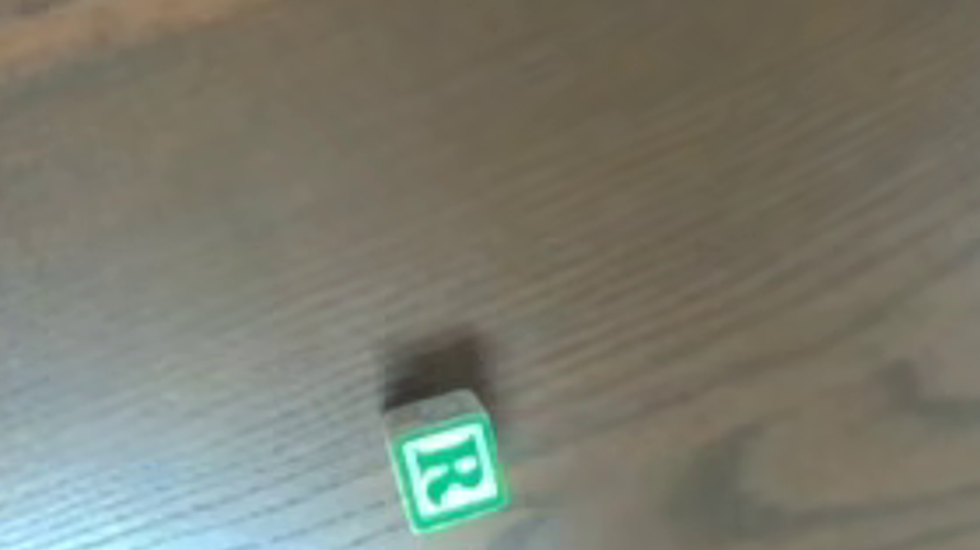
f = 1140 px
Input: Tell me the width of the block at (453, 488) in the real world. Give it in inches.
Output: 1.2 in.
